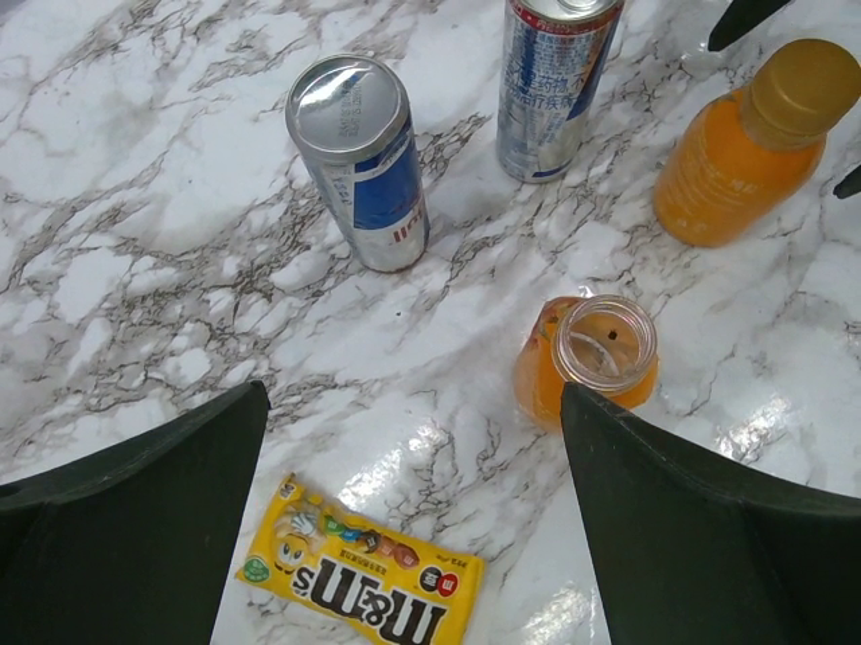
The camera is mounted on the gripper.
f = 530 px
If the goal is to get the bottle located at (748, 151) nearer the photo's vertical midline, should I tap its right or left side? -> right
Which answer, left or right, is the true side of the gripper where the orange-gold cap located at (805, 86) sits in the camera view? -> right
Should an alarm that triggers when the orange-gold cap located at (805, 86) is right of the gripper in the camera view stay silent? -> no
